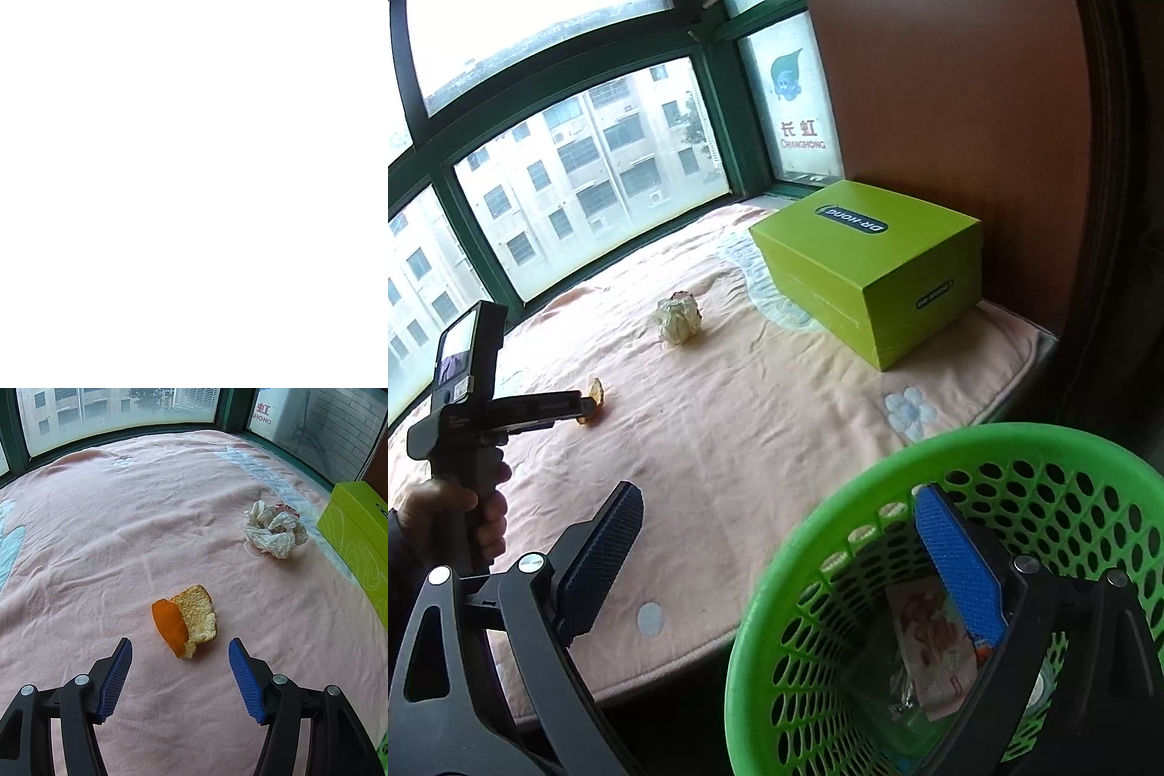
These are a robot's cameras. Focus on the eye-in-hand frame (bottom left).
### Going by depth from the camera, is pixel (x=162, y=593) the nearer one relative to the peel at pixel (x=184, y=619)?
no

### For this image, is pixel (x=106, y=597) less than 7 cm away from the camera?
no

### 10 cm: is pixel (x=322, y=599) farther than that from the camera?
yes

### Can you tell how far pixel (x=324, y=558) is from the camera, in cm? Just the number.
22.2

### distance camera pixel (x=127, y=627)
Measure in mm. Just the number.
141

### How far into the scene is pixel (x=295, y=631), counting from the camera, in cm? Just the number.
15.9

